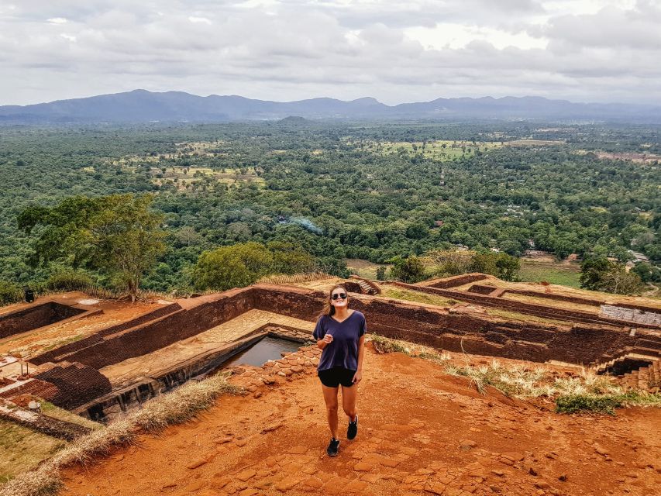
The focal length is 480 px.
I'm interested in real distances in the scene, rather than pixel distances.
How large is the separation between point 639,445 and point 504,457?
1947 mm

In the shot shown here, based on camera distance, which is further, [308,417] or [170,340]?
[170,340]

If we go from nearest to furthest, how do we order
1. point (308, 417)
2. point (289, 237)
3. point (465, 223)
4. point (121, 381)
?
1. point (308, 417)
2. point (121, 381)
3. point (289, 237)
4. point (465, 223)

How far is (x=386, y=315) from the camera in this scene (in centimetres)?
1520

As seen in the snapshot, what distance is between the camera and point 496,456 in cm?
520

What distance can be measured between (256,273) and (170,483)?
19.3 metres

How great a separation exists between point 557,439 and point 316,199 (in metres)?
52.8

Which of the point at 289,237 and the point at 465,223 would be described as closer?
the point at 289,237

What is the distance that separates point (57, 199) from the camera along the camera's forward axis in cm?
5047

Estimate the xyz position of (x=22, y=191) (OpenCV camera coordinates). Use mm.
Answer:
(-35526, -6561, 55188)

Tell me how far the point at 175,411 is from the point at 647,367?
970 cm

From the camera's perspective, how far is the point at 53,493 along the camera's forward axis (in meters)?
5.12

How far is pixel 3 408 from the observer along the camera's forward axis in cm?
805

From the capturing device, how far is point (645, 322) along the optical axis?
13.6 m

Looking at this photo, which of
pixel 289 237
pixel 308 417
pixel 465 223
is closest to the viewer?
pixel 308 417

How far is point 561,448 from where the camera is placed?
569 cm

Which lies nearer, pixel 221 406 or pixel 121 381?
pixel 221 406

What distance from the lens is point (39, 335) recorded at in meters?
13.5

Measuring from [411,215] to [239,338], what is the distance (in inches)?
1564

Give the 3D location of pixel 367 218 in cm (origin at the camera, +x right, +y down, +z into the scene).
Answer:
(398, -319, 5125)

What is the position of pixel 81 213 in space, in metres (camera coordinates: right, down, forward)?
(-8.53, -1.18, 16.44)

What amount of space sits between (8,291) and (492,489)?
63.2 feet

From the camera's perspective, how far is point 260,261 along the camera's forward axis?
2520 centimetres
